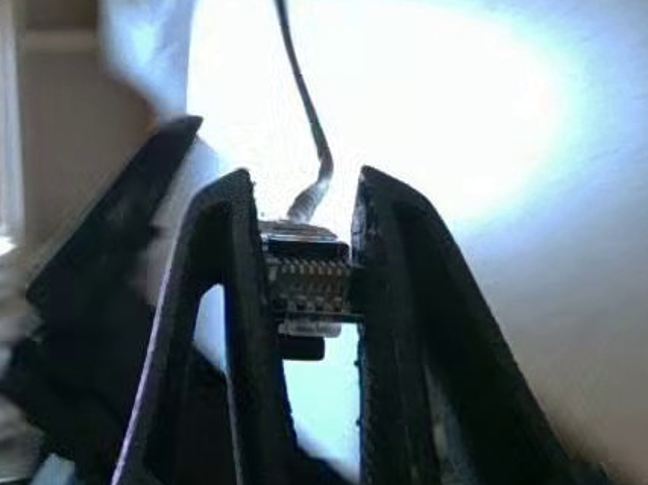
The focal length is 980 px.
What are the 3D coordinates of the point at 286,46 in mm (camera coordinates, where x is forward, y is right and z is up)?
(932, -39, 187)

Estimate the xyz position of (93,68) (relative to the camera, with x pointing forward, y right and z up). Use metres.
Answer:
(2.336, -0.566, 0.424)

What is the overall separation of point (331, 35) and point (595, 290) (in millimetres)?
381

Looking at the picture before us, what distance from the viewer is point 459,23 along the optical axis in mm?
654

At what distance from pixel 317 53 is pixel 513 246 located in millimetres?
327

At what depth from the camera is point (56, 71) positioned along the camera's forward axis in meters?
2.296

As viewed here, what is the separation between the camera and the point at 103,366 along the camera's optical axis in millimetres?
257

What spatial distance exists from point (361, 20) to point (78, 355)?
57.3 centimetres

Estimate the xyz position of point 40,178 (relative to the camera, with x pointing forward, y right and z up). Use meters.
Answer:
(2.345, -0.701, 0.159)

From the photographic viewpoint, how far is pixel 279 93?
3.110 feet

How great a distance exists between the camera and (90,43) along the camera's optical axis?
2.313 metres

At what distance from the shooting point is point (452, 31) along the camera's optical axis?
2.160 ft

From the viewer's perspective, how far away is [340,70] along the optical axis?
0.825 meters

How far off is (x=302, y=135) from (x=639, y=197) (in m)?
0.440

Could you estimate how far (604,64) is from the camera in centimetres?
52.6

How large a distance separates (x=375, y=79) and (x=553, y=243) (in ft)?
0.805

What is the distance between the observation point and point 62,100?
2323mm

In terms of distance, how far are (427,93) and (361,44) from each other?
0.358ft
